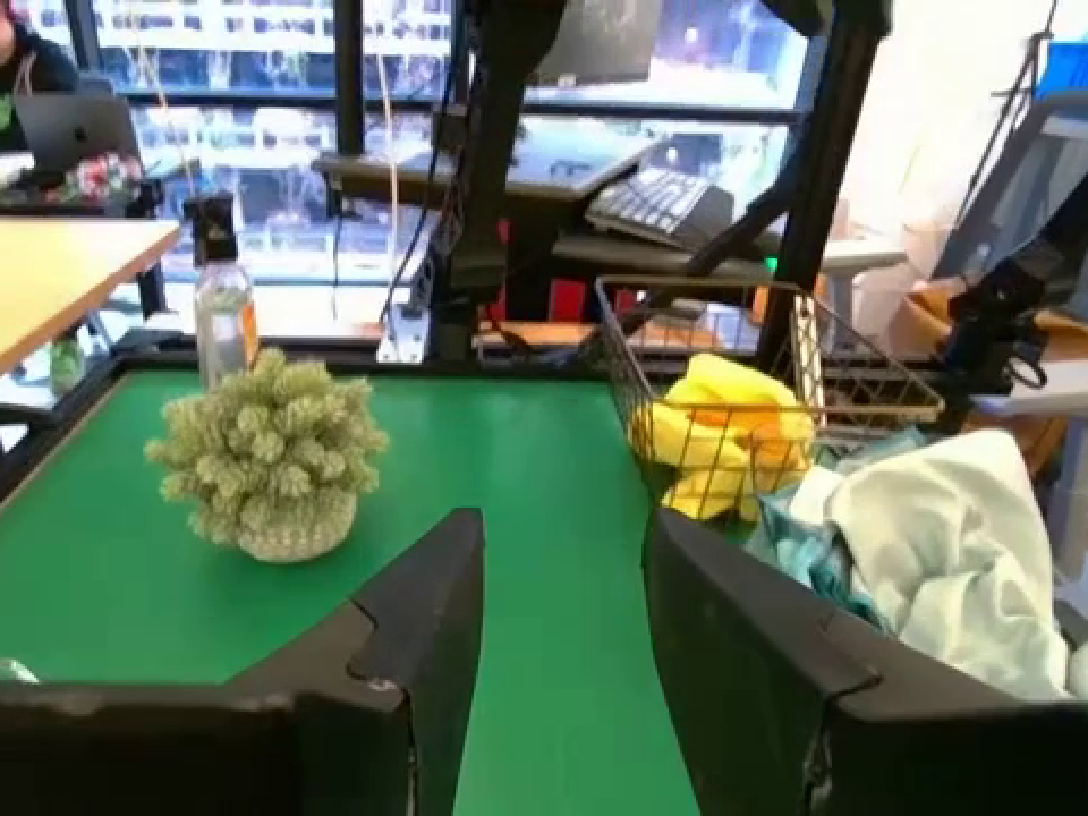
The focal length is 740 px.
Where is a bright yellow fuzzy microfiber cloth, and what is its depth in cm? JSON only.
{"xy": [728, 429], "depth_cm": 56.0}
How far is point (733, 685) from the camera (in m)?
0.071
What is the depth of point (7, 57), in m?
2.456
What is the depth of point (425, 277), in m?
0.782
